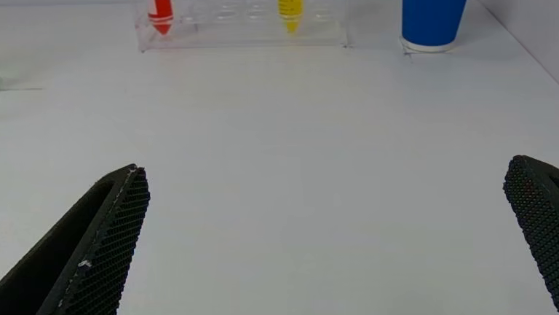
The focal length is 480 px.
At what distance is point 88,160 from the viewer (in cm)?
37.7

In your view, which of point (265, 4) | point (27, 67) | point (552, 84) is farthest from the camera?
point (265, 4)

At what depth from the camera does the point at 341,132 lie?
1.308 feet

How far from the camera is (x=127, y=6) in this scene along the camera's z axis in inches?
26.66

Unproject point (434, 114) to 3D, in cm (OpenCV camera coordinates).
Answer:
(13.6, -3.8, 41.8)

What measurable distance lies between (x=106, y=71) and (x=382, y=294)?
38.5 centimetres

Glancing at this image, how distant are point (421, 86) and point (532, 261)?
228mm

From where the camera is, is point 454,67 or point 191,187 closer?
point 191,187

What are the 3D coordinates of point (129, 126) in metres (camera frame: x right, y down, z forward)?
(-0.129, -0.026, 0.417)

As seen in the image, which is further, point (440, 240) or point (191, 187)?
point (191, 187)

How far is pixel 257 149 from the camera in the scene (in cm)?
38.0

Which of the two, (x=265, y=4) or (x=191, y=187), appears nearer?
(x=191, y=187)

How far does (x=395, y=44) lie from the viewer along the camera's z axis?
1.785 ft

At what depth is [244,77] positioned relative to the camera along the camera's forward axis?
487mm

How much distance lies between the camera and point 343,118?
1.366 ft

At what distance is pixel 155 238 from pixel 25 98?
0.257 m

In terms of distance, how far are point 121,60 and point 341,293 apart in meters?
0.389

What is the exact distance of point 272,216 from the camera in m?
0.316

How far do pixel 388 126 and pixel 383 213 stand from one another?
0.363ft

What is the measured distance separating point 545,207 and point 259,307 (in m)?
0.183

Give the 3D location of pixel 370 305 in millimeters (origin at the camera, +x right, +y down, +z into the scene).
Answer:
(50, 81, 253)

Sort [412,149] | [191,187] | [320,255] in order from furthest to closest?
[412,149] > [191,187] > [320,255]

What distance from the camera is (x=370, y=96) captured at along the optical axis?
17.60 inches
